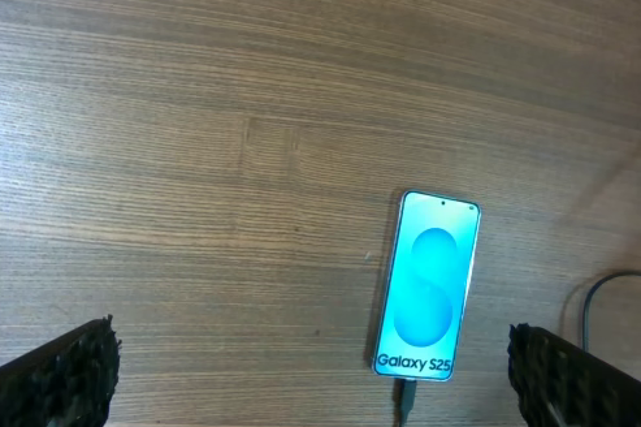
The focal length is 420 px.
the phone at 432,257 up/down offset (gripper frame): Down: 11.7cm.
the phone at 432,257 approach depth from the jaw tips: 20.9cm.
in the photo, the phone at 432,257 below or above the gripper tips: Above.
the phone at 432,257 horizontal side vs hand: Right.
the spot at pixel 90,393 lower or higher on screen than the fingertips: Lower.
